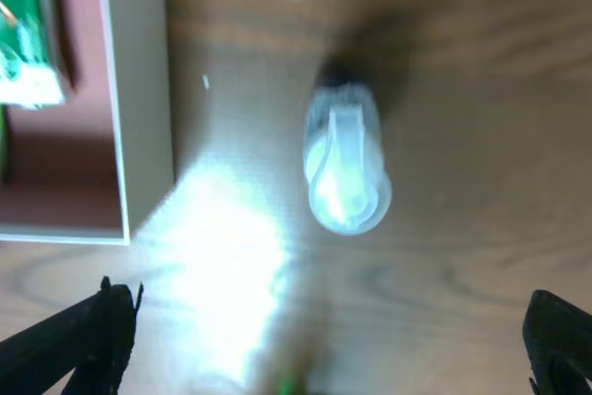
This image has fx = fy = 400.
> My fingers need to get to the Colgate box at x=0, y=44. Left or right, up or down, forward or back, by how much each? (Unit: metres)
About 0.223 m to the left, 0.042 m up and 0.203 m forward.
